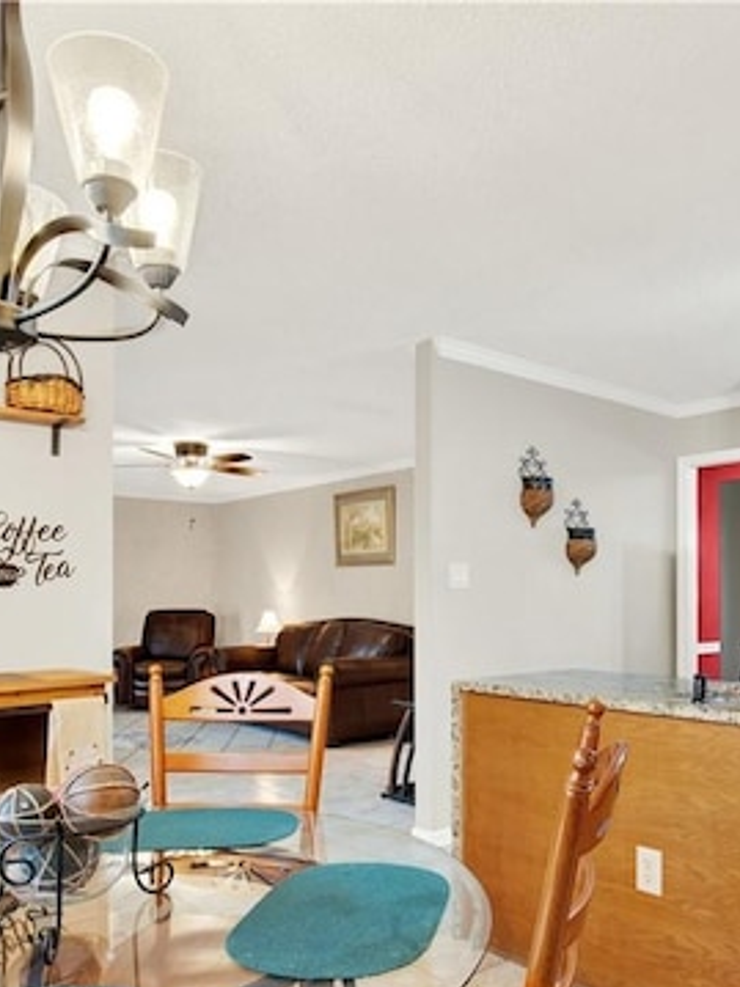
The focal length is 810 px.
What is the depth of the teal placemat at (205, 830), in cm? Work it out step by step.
Edge pixels: (134, 831), (300, 826)
Real size ~ 34.8 cm
Size in pixels = sqrt((300 - 134)**2 + (831 - 826)**2) = 166 px
Depth = focal length * real size / size in pixels = 810 * 34.8 / 166 = 169.8 cm
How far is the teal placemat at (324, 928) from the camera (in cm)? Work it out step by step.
Edge pixels: (232, 927), (439, 926)
Real size ~ 31.6 cm
Size in pixels = sqrt((439 - 232)**2 + (927 - 926)**2) = 207 px
Depth = focal length * real size / size in pixels = 810 * 31.6 / 207 = 123.7 cm
